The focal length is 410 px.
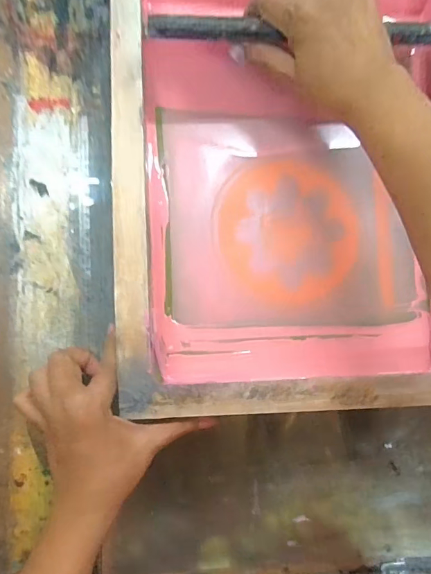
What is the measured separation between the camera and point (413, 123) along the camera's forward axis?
1.072 feet

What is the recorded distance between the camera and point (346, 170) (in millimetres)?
442

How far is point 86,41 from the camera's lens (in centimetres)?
45.7

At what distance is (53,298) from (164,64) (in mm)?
256

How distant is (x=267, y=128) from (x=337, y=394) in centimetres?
27.7

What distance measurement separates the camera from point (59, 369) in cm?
34.1

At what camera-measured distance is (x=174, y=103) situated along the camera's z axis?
1.470ft

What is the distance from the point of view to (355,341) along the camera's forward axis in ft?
1.383

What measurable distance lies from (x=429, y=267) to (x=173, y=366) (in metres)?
0.234

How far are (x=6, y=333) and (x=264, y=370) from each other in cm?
24.6

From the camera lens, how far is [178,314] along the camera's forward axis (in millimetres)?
403

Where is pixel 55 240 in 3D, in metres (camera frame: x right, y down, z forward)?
(-0.153, -0.041, 0.411)

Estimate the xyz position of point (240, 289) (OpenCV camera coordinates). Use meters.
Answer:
(0.025, 0.005, 0.421)

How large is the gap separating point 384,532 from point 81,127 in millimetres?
508

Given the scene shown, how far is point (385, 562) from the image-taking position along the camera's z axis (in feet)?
1.232

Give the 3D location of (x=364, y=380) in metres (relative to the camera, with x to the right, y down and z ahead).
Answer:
(0.138, 0.088, 0.372)

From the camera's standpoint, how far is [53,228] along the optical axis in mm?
413

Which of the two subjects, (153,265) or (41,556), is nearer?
(41,556)

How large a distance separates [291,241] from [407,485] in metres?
0.274

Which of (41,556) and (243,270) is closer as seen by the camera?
(41,556)

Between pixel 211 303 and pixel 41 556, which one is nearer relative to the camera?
pixel 41 556
